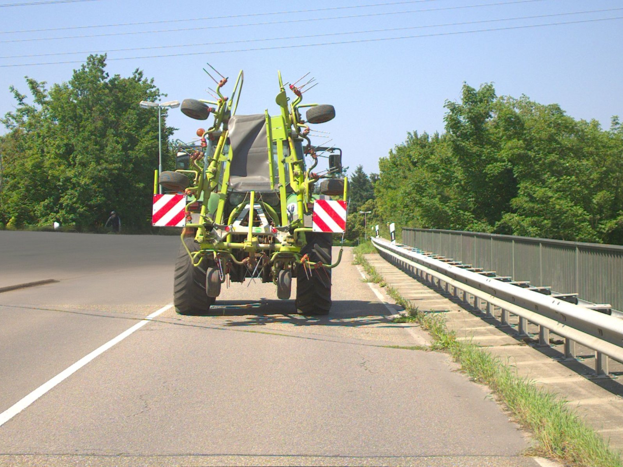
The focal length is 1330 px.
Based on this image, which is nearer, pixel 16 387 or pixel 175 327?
pixel 16 387

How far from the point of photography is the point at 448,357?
46.2ft

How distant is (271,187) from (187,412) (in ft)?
22.5

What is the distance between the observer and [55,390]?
37.2 feet

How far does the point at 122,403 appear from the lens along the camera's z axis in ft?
34.9

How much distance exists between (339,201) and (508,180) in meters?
26.4

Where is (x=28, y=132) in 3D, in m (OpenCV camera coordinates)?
(-15.00, -5.32, 70.45)

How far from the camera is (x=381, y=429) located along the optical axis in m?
9.41

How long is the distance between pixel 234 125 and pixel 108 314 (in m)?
3.85

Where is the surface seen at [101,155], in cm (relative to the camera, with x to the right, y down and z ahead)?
(-1087, -403, 6868)

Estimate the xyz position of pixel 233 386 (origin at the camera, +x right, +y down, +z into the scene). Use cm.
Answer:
(-68, 133, 1164)

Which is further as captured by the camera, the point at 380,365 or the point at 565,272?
the point at 565,272

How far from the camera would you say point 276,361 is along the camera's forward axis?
1352 centimetres

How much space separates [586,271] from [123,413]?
27.5 feet

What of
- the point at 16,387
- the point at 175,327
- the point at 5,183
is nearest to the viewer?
the point at 16,387

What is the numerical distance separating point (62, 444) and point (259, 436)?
4.35 ft

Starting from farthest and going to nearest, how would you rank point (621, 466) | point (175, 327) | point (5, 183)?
point (5, 183)
point (175, 327)
point (621, 466)

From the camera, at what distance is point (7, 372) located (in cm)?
1261

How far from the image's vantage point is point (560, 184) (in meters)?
44.4

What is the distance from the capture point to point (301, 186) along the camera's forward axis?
17.5 m

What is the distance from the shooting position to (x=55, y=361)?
1353cm

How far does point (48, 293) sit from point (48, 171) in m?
41.8

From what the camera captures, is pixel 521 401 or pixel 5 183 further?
pixel 5 183
